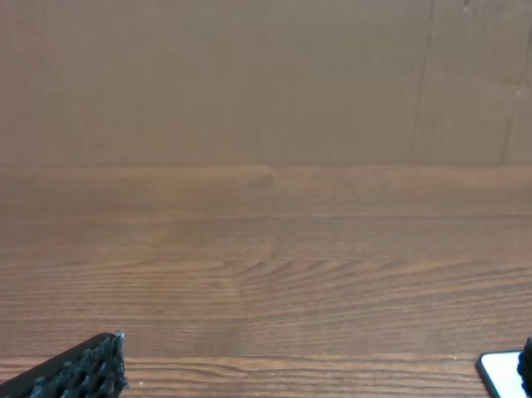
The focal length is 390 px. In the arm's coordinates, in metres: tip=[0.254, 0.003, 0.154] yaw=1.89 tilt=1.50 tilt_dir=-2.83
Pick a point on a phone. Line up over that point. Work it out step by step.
Phone: at (497, 362)
Spot straight below the gripper: below the image
Error right in the image ≈ 0.138 m
Error up in the image ≈ 0.126 m
Image right, in the arm's axes = (cos(yaw), sin(yaw)) = (cos(1.89), sin(1.89)) = (-0.314, 0.949)
Image up, in the arm's axes = (-sin(yaw), cos(yaw)) = (-0.949, -0.314)
Move = error right × image right + error up × image up = 0.138 × (-0.314, 0.949) + 0.126 × (-0.949, -0.314) = (-0.163, 0.091) m
Goal = tip + move = (0.254, 0.003) + (-0.163, 0.091) = (0.091, 0.094) m
Length of the move = √((-0.163)² + 0.091²) = 0.187 m
Lined up before the move (within 0.02 m)? 0.187 ≥ 0.02, so no
